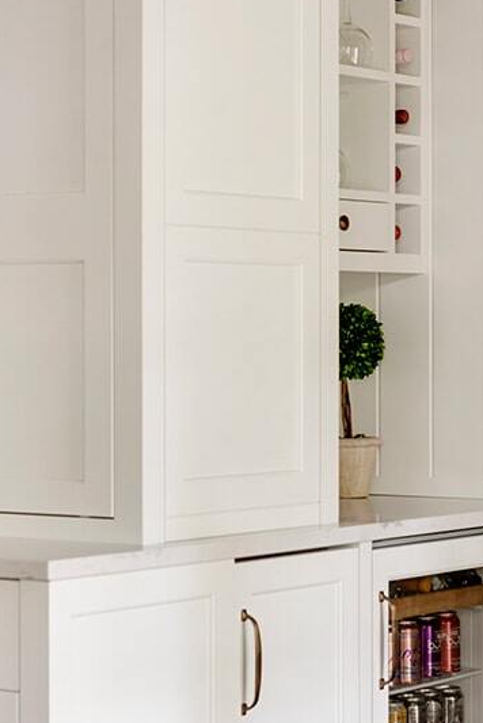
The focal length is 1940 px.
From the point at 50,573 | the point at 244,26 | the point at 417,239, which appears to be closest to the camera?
the point at 50,573

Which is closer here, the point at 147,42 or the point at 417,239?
the point at 147,42

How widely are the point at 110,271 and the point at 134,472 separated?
0.34 m

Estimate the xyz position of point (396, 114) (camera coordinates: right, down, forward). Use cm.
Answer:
(34, -54, 422)

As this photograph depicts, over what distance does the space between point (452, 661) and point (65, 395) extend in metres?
1.12

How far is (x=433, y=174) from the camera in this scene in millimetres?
4263

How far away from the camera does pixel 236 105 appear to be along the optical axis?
11.3 ft

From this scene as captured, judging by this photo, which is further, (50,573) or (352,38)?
(352,38)

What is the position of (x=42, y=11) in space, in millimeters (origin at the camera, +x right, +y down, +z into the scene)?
(-340, -598, 3305)

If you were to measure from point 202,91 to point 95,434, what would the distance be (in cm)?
63

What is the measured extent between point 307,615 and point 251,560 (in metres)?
0.19

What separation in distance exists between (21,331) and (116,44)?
1.70 ft

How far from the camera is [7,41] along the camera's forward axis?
3336mm

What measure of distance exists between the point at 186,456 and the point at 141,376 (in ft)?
0.61

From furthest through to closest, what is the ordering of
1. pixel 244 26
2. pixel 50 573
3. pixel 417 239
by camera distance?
pixel 417 239, pixel 244 26, pixel 50 573

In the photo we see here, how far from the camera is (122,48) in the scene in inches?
127

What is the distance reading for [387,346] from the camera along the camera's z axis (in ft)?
14.1

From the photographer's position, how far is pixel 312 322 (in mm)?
3609

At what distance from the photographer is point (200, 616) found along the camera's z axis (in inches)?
128

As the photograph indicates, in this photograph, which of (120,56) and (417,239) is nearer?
(120,56)

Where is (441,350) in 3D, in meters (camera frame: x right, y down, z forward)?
(0.44, -0.02, 4.25)

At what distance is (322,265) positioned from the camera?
363 cm

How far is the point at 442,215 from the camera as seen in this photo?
4.26m
